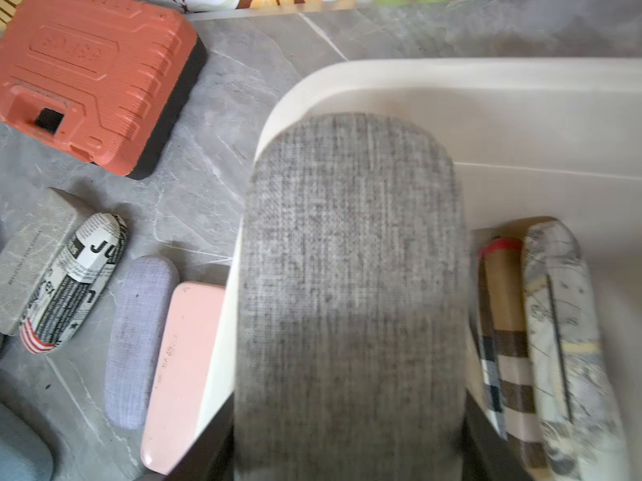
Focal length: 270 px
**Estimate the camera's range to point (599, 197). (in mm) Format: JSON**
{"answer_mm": 145}

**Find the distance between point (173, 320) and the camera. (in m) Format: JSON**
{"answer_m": 0.275}

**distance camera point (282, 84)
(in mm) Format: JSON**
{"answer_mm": 334}

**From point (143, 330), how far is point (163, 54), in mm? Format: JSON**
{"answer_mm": 280}

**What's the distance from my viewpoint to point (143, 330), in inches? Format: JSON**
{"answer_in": 10.8}

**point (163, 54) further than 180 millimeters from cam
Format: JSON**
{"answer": true}

